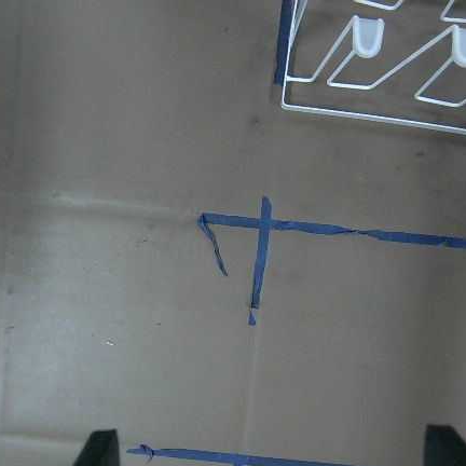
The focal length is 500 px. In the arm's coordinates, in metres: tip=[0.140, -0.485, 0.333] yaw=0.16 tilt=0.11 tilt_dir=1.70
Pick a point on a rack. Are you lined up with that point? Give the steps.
Rack: at (394, 120)
Going straight down, the gripper lands at: (244, 318)
Offset right in the image ≈ 0.148 m
Offset up in the image ≈ 0.189 m
Image right, in the arm's axes = (cos(yaw), sin(yaw)) = (cos(0.16), sin(0.16)) = (0.987, 0.159)
Image up, in the arm's axes = (-sin(yaw), cos(yaw)) = (-0.159, 0.987)
Move = offset right · image right + offset up · image up = 0.148 · (0.987, 0.159) + 0.189 · (-0.159, 0.987) = (0.116, 0.210) m
Target = tip + move = (0.140, -0.485) + (0.116, 0.210) = (0.256, -0.275) m
Length of the move = √(0.116² + 0.210²) = 0.240 m
Lined up (within 0.02 m)? 0.240 ≥ 0.02, so no
